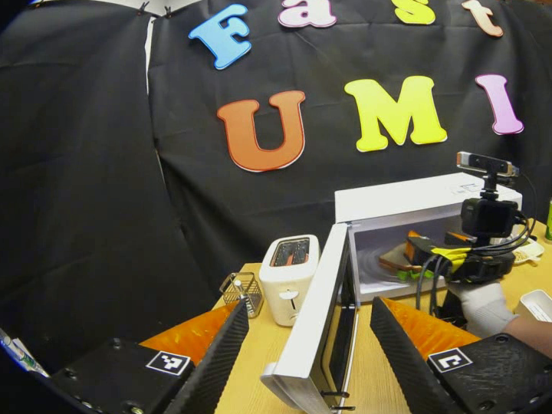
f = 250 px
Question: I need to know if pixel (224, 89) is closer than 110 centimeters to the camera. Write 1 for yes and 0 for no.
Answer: 1

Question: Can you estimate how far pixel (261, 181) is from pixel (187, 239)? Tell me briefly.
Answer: In the real scene, pixel (187, 239) and pixel (261, 181) are separated by 361 millimeters, point to point.

